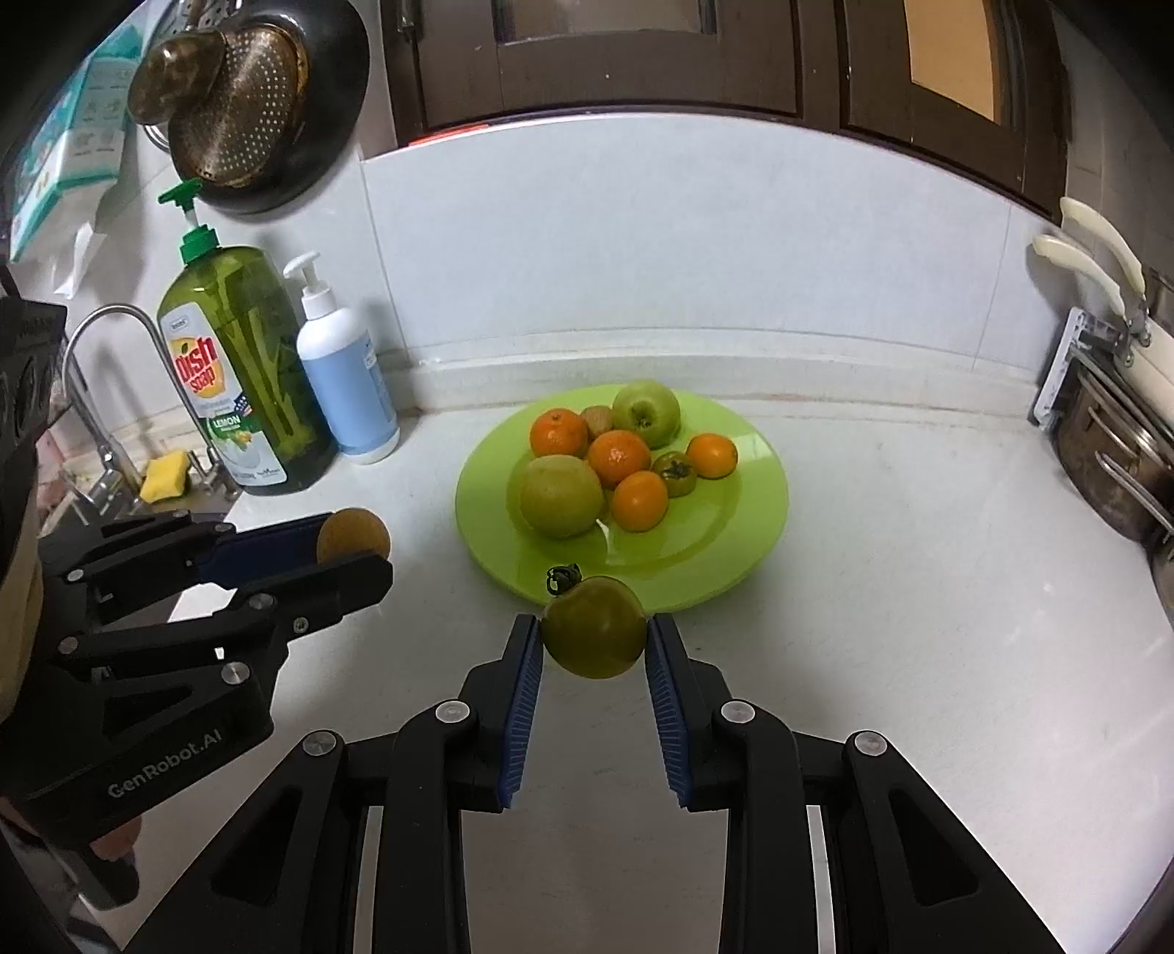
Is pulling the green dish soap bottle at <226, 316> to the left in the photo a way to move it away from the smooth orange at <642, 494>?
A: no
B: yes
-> B
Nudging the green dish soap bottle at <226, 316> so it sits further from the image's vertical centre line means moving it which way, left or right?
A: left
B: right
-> A
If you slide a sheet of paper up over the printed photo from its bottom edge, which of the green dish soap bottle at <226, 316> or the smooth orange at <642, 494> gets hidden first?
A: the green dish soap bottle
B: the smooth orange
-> B
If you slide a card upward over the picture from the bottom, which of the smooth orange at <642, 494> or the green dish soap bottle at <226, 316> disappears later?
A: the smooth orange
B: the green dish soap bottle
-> B
